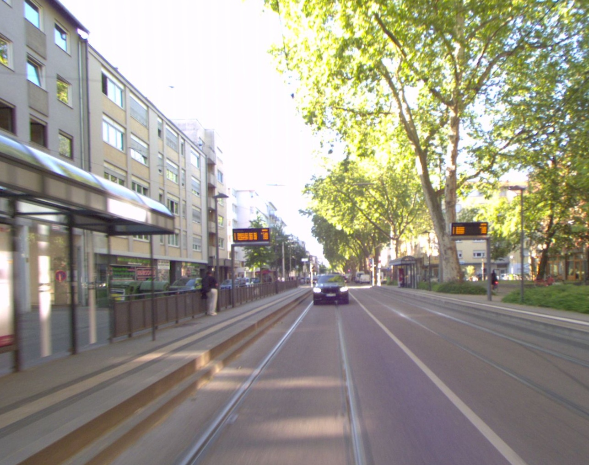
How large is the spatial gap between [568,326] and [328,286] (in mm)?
14023

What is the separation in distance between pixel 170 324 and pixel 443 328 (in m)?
7.93

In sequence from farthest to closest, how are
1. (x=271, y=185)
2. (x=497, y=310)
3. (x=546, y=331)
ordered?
(x=271, y=185)
(x=497, y=310)
(x=546, y=331)

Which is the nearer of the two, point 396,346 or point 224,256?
point 396,346

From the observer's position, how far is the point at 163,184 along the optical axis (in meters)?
35.2

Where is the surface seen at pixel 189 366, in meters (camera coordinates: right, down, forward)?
(-1.59, 2.09, 6.41)

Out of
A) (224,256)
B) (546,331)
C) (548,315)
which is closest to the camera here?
(546,331)

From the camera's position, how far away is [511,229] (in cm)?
3396

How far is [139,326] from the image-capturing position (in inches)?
392

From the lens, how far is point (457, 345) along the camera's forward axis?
29.7ft

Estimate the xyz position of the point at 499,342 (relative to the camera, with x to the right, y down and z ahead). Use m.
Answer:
(4.92, 2.62, 9.30)

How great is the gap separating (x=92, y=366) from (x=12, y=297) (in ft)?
5.31

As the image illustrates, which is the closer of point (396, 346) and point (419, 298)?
point (396, 346)

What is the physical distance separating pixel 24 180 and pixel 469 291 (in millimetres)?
24664

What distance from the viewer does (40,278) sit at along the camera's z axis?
6.90 meters

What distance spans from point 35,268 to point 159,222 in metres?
2.11

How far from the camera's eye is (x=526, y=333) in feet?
31.5

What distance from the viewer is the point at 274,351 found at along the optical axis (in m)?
9.30

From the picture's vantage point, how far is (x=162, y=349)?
831 cm

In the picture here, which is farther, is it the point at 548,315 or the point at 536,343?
the point at 548,315

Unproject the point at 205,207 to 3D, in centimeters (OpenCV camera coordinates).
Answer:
(-911, -240, 4567)

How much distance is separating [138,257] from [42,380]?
973 inches

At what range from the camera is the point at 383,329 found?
12022mm
